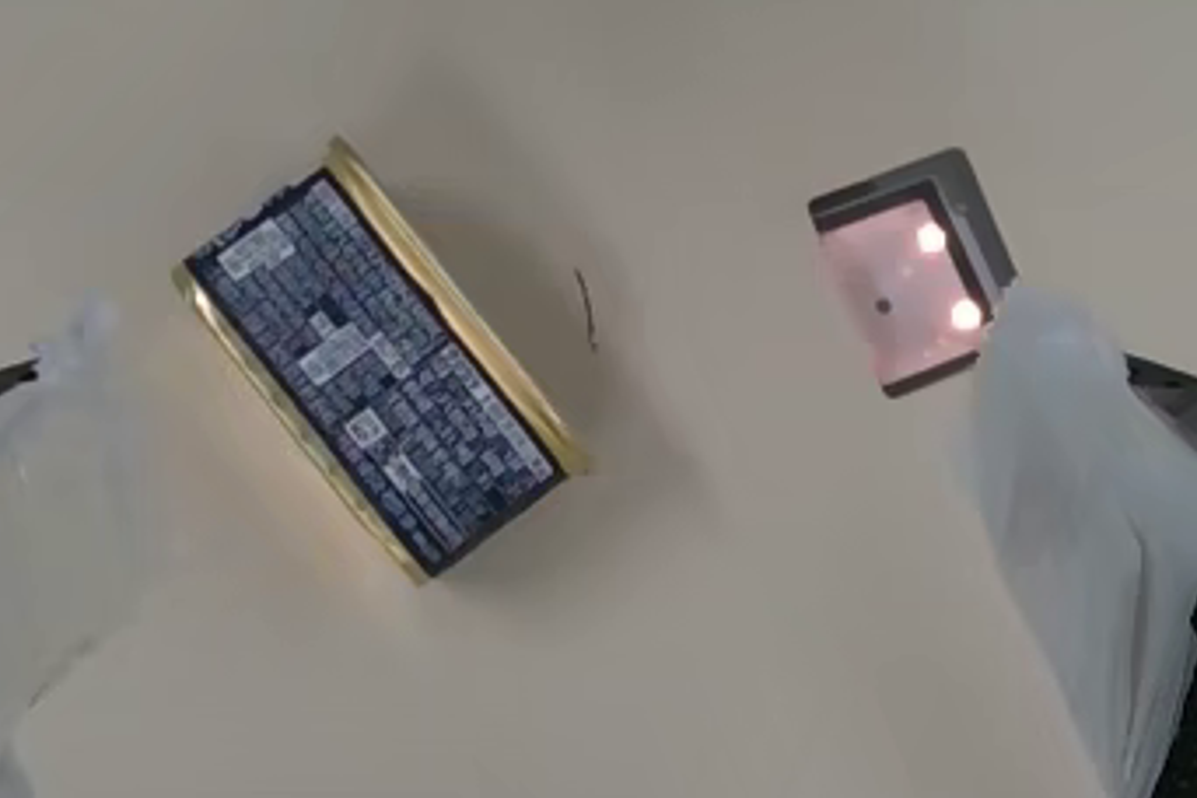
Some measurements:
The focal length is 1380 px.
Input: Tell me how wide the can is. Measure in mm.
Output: Around 50mm across.
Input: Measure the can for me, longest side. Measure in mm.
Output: Around 94mm long.
